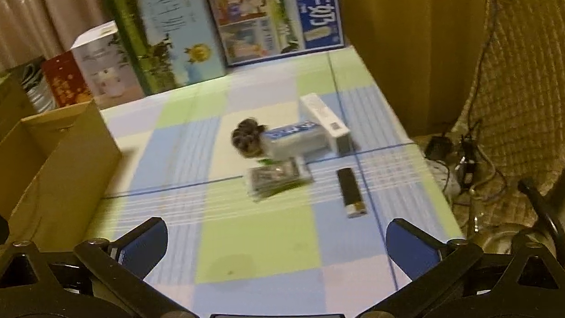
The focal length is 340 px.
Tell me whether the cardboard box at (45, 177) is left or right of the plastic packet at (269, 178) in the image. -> left
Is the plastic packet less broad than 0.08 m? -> yep
